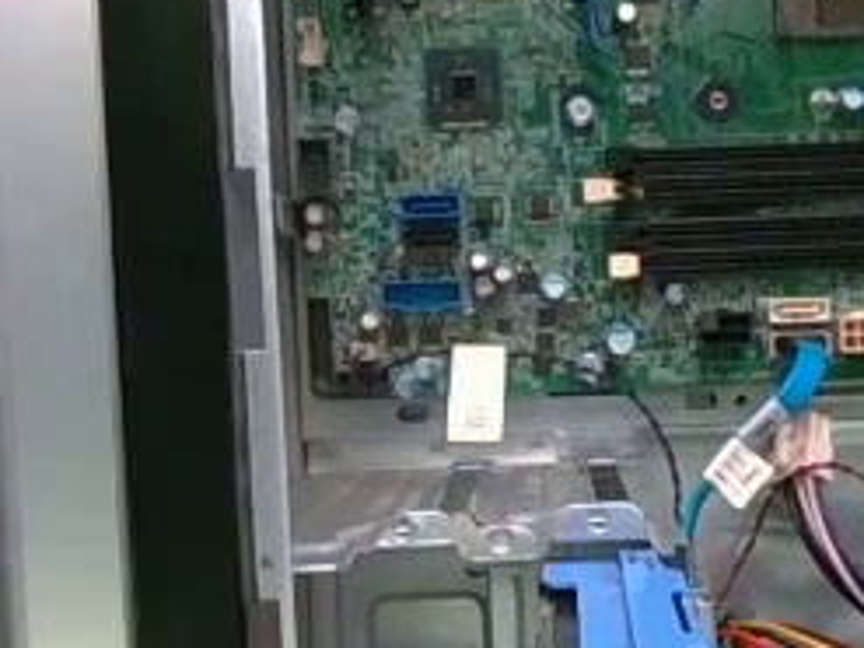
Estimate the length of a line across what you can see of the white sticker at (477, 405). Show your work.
Physical span ~ 2.4 cm
Endpoints: (477, 345), (477, 443)
Span in pixels = 443 - 345 = 98 px
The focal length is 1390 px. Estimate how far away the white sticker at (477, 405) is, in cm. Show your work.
Distance from the camera = focal length * physical span / span in pixels = 1390 * 2.4 / 98 = 34.0 cm
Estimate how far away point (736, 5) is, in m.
0.388
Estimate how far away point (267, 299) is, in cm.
24.2
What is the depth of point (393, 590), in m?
0.411
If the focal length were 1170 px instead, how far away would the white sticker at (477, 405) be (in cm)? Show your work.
Distance from the camera = focal length * physical span / span in pixels = 1170 * 2.4 / 98 = 28.7 cm
